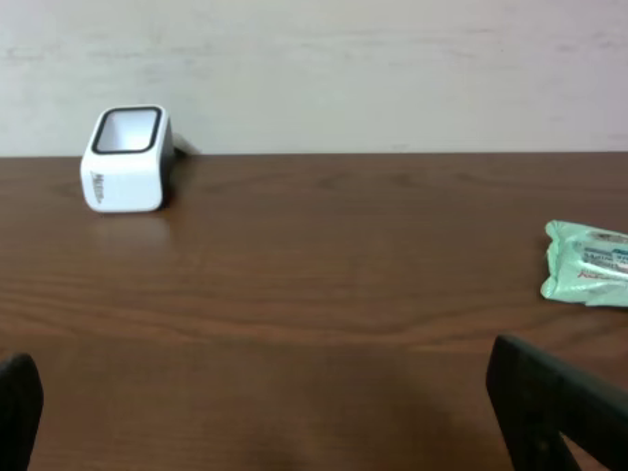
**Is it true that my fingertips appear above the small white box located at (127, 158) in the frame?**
No.

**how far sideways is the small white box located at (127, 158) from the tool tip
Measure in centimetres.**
Around 13.3 centimetres to the left.

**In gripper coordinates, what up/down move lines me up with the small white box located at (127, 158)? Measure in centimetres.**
It's 6.0 centimetres down.

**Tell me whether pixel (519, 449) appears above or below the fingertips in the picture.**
Pixel (519, 449) appears below the fingertips in the picture.

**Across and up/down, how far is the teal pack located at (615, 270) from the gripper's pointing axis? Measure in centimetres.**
You'd move 26.4 centimetres to the right and 9.5 centimetres down.

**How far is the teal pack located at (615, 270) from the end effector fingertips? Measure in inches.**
13.8 inches in a straight line.

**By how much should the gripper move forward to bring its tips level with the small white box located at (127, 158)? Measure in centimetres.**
Still 37.6 centimetres.

